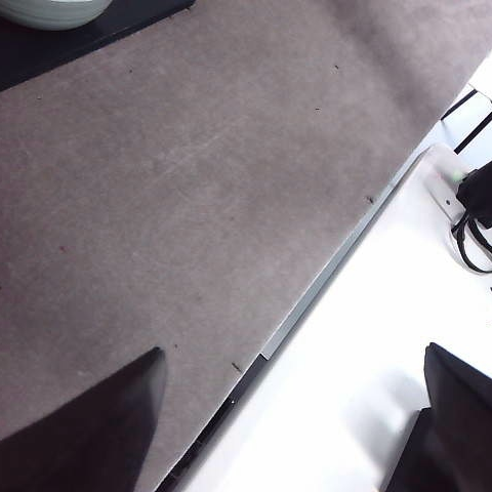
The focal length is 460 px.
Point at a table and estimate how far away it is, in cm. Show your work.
Position in the image: (166, 226)
Opposite edges: (40, 76), (309, 282)
Size in pixels = sqrt((309 - 40)^2 + (282 - 76)^2) = 339 px
Physical size: about 25.2 cm
Distance from the camera = focal length * physical size / size in pixels = 460 * 25.2 / 339 = 34.2 cm
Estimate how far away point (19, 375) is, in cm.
26.5
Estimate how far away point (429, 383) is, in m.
0.12
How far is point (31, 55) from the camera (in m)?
0.33
